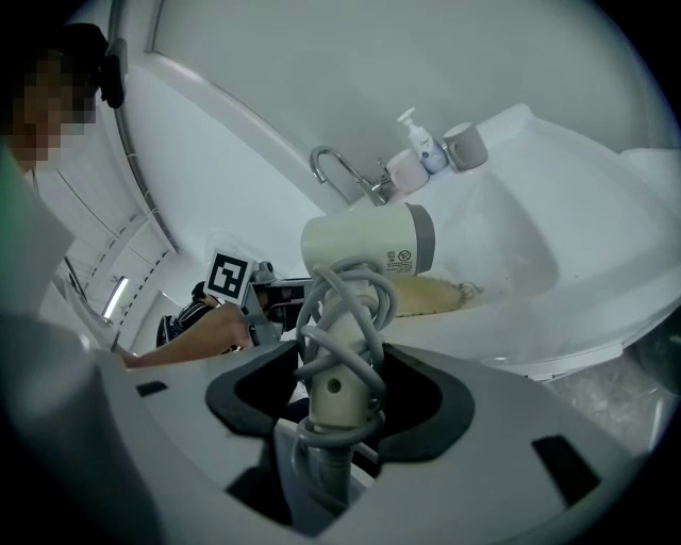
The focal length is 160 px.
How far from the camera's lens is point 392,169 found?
365 millimetres

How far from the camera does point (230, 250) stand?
4.111 feet

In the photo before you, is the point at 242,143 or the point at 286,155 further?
the point at 286,155

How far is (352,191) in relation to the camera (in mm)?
699

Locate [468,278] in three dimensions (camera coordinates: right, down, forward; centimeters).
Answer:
(26.9, 1.9, 28.5)

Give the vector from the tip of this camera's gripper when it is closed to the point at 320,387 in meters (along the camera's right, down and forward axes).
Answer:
(-0.003, 0.007, -0.036)

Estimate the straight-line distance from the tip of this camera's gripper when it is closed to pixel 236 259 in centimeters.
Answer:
16.9

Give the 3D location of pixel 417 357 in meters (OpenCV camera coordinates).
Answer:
(0.035, 0.041, 0.064)

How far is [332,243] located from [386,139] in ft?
1.980

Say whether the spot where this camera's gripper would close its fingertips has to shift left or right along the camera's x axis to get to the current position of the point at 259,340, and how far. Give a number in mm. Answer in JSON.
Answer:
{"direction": "left", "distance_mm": 110}

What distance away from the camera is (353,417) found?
0.063 metres

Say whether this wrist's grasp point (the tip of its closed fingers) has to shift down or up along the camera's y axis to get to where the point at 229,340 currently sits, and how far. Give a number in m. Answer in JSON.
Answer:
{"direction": "down", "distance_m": 0.052}

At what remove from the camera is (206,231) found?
1.302m

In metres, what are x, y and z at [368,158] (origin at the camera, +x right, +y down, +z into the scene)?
(0.110, -0.434, 0.550)

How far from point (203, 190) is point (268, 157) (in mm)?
670

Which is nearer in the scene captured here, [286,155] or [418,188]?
[418,188]

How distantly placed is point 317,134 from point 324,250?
692 mm

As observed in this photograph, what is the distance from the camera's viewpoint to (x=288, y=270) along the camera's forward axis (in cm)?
130.3

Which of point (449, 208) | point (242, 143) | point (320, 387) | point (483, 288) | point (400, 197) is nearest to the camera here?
point (320, 387)

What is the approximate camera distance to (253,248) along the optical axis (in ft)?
4.045

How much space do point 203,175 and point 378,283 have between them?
1177 millimetres

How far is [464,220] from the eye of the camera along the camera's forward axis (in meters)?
0.352

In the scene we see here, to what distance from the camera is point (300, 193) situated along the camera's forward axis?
0.625 meters

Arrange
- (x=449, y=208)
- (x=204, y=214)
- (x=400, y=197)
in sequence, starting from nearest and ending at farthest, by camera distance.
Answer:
(x=449, y=208) → (x=400, y=197) → (x=204, y=214)

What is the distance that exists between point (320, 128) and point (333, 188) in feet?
0.908

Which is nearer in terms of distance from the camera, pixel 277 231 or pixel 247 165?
pixel 247 165

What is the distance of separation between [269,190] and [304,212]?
0.197m
